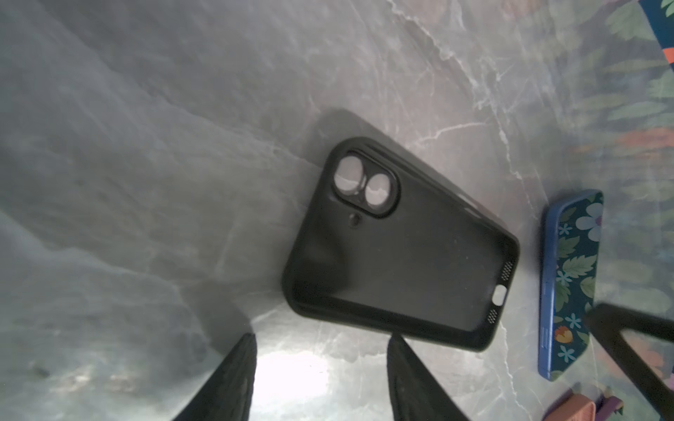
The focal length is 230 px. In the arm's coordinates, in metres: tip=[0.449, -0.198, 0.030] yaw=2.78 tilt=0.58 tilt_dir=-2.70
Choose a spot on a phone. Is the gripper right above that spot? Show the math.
Phone: at (572, 233)
Spot straight below the gripper: (307, 328)
Error right in the image: about 0.212 m
Error up in the image: about 0.031 m
Image right, in the arm's axes = (cos(yaw), sin(yaw)) = (cos(2.78), sin(2.78)) = (-0.935, 0.354)
Image up, in the arm's axes = (-sin(yaw), cos(yaw)) = (-0.354, -0.935)
Move = error right * image right + error up * image up = 0.212 * (-0.935, 0.354) + 0.031 * (-0.354, -0.935) = (-0.209, 0.046) m
Goal = tip + move = (0.449, -0.198) + (-0.209, 0.046) = (0.240, -0.152) m
Length of the move = sqrt((-0.209)^2 + 0.046^2) = 0.214 m
Lined up (within 0.02 m)? 0.214 >= 0.02, so no
